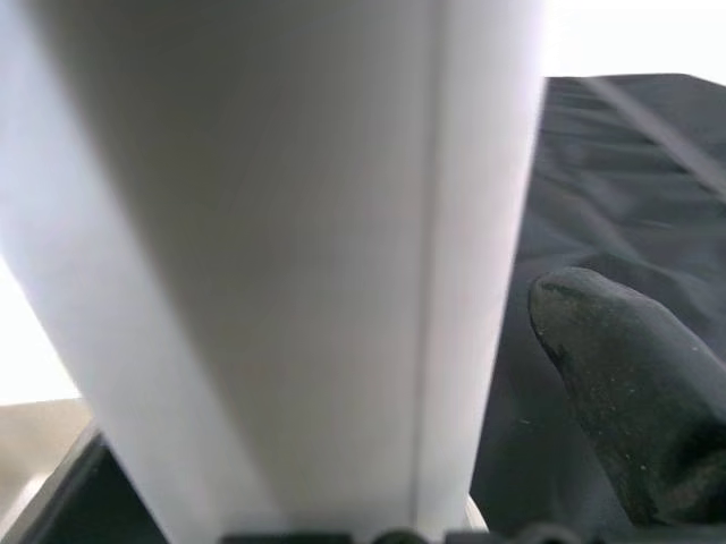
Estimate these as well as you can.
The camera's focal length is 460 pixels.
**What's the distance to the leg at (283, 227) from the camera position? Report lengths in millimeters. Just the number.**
58

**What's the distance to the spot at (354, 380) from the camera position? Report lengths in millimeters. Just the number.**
65

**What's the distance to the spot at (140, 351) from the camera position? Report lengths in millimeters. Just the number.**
67

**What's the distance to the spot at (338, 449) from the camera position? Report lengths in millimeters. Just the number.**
68

